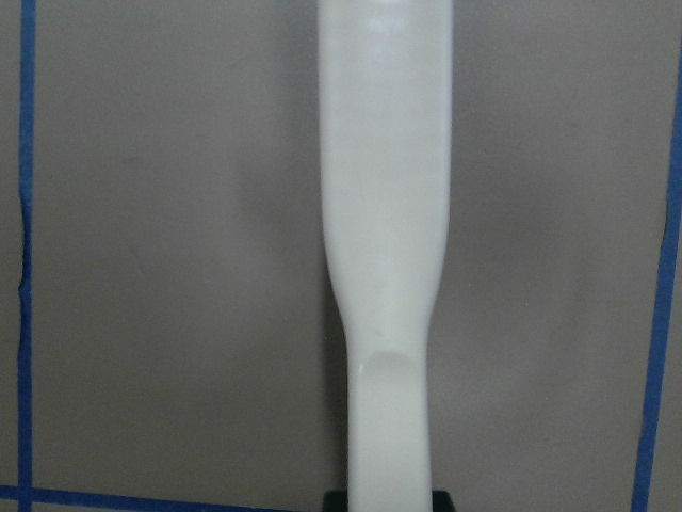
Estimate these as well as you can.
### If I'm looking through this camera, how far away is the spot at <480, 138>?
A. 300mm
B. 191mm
A

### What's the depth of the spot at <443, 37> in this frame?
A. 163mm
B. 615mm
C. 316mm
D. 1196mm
A

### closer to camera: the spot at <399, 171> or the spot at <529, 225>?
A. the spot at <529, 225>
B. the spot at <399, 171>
B

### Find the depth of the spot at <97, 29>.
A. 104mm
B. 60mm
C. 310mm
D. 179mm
C

